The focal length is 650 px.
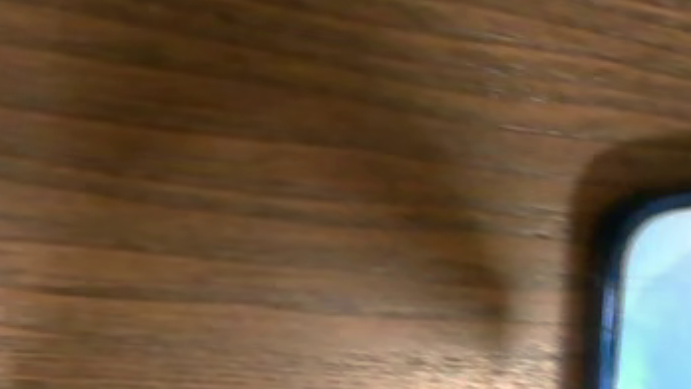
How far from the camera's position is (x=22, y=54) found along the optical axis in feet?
0.272

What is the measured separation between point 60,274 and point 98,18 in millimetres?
35

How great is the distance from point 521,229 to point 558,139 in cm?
1.5

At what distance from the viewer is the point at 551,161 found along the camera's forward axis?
0.104 meters

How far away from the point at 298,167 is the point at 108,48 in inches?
1.17

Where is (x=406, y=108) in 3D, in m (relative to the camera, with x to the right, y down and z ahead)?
(0.009, -0.012, 0.096)

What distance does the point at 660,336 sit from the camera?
0.107 meters

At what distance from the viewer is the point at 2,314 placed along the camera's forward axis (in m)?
0.090

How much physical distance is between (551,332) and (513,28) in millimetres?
52

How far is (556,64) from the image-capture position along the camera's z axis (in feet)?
0.327

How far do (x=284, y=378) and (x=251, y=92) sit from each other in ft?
0.149

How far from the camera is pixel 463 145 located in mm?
99

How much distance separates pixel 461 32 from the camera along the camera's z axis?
0.312ft

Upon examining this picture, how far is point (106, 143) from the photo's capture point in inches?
3.45

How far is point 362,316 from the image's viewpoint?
103 millimetres

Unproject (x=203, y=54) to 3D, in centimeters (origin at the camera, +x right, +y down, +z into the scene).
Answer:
(-1.9, -1.8, 8.8)

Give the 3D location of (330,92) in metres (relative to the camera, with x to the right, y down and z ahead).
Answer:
(-0.002, -0.014, 0.093)

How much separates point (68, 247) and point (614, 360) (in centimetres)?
8.9
